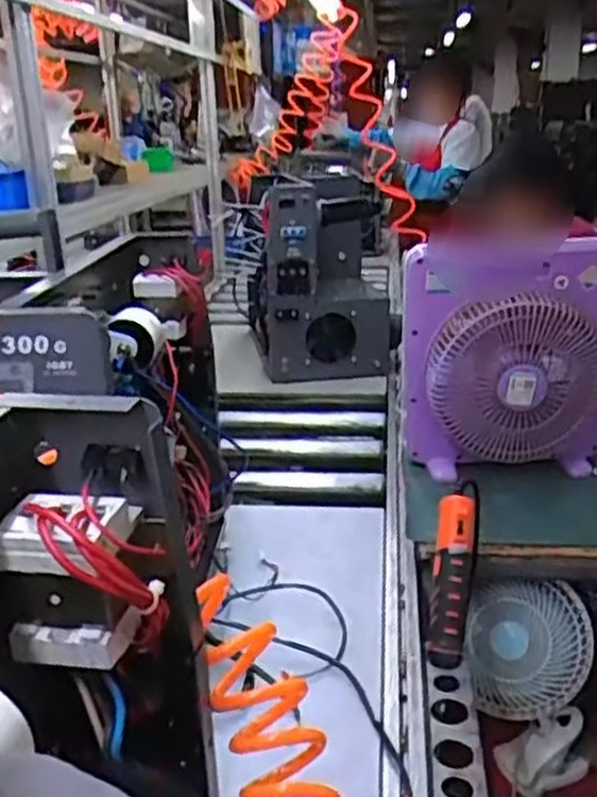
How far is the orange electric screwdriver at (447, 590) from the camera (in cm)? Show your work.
Edges: (460, 492), (442, 668)
Actual size across the line of sight ≈ 20.7 cm
Size in pixels = √((460 - 442)² + (668 - 492)²) = 177 px
Focal length ≈ 820 px
Depth = focal length · actual size / size in pixels = 820 · 20.7 / 177 = 95.9 cm
